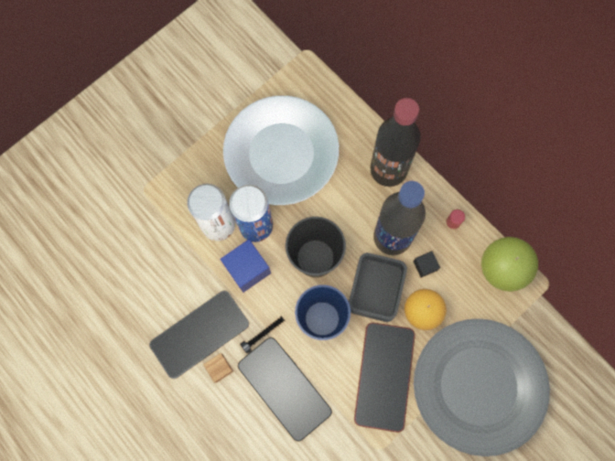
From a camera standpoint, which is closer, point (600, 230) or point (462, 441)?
point (462, 441)

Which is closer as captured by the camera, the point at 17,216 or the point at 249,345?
the point at 249,345

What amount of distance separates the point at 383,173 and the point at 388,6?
97.5 centimetres

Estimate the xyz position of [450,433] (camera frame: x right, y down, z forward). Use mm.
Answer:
(202, 287, 1021)

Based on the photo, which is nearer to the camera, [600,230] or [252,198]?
[252,198]

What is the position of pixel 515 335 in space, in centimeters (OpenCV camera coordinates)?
(30.2, 15.2, 105.0)

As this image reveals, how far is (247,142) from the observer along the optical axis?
3.733 ft

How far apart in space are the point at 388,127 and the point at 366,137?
181mm

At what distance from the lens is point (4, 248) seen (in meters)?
1.11

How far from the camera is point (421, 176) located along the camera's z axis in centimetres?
112.7

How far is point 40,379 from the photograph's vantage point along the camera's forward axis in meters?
1.06

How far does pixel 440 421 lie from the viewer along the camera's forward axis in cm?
102.6

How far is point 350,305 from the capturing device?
1047 mm

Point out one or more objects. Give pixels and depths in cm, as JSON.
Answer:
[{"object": "phone", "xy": [199, 334], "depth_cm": 106.5}, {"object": "can", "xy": [252, 212], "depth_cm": 97.7}, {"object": "bolt", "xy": [260, 336], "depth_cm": 105.6}]

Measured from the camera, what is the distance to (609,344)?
66.12 inches

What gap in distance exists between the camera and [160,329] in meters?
1.08

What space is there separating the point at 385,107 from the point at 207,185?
0.94m

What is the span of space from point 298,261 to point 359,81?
0.88 m
